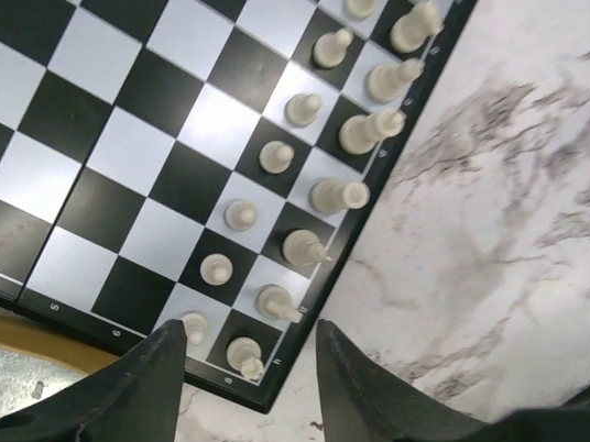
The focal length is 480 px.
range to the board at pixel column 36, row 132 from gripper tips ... 14.6 cm.
